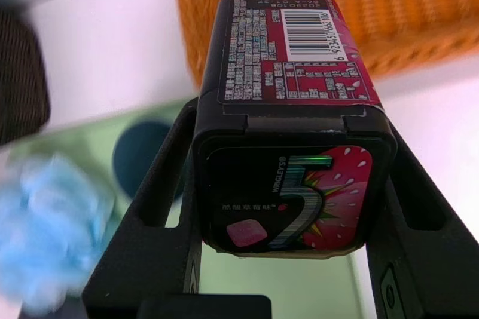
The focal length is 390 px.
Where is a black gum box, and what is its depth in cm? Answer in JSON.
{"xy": [294, 143], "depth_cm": 8.4}
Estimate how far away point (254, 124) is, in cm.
8.3
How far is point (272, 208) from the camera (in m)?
0.097
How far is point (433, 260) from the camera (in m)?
0.075
